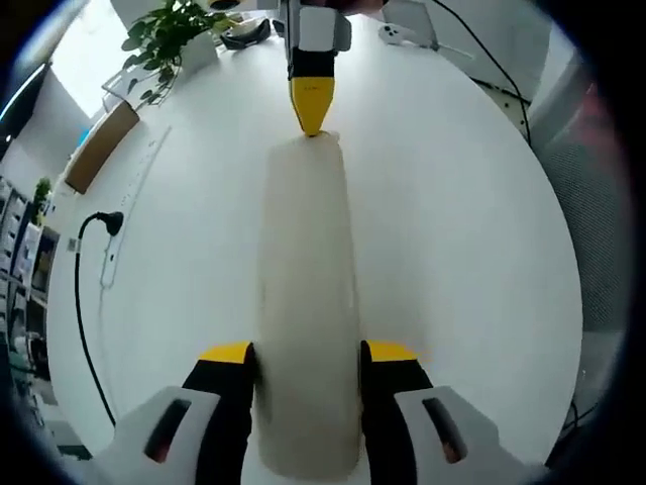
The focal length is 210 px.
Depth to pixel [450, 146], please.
around 16.7 cm

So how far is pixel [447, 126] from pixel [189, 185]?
around 29.6 cm

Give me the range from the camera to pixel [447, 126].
around 17.8 cm

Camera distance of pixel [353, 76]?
around 24.0 cm

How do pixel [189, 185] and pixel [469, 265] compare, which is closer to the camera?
pixel [469, 265]

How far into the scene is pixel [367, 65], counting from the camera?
around 25.6 cm

